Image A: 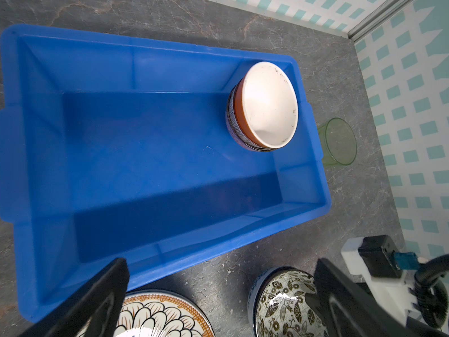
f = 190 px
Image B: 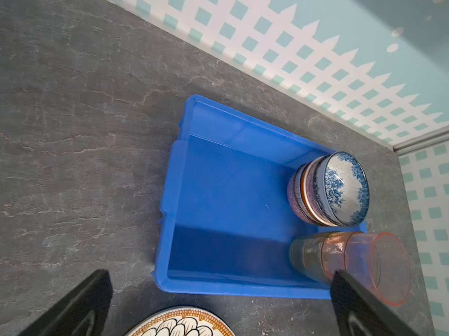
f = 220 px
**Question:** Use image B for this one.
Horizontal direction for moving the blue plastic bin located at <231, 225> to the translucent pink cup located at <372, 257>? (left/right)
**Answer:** right

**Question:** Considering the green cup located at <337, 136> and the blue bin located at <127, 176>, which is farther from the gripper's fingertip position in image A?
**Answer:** green cup

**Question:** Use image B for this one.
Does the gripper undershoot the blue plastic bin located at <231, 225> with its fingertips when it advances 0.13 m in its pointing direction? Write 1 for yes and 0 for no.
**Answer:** 1

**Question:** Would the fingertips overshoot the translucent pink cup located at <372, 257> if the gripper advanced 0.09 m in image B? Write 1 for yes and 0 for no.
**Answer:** 0

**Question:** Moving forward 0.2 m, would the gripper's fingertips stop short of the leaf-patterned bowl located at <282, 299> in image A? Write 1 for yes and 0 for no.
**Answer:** 0

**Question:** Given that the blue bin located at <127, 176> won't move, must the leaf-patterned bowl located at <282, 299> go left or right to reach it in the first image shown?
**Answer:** left

